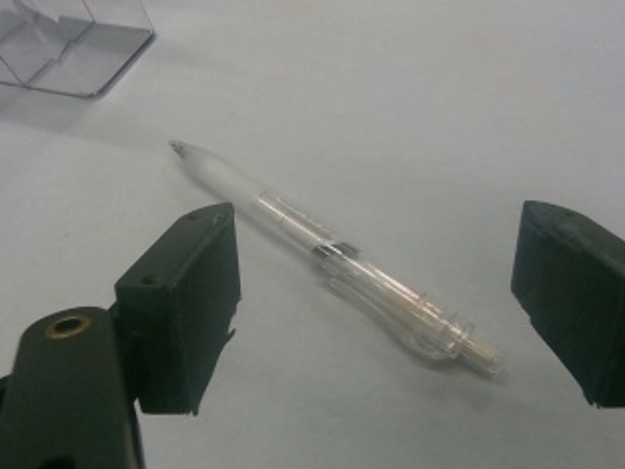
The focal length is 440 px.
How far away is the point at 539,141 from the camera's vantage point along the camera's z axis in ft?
0.56

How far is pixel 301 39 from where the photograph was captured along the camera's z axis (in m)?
0.23

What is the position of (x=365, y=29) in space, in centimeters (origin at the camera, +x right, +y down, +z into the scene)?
(2.9, -10.9, 22.8)

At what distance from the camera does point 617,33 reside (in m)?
0.20

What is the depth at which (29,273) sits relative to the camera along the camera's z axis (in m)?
0.17

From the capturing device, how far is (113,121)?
0.21 metres

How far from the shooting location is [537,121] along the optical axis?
177 mm

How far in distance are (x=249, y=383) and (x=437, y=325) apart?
0.198 feet

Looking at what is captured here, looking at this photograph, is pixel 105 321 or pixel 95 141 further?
pixel 95 141

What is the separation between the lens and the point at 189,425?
0.425 feet

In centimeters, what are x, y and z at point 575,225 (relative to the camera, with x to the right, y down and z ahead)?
(5.2, -0.2, 8.2)

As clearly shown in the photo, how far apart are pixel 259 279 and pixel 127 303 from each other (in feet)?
0.27

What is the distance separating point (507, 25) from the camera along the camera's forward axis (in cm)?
21.6

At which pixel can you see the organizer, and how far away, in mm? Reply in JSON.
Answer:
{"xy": [31, 39], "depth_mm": 198}

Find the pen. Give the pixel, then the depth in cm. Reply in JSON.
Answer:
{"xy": [323, 247], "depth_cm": 15.3}

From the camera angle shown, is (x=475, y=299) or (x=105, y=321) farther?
(x=475, y=299)

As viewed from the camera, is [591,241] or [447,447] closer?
[591,241]

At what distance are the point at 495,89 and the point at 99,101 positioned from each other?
7.41 inches

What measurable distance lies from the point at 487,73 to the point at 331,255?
0.12 meters
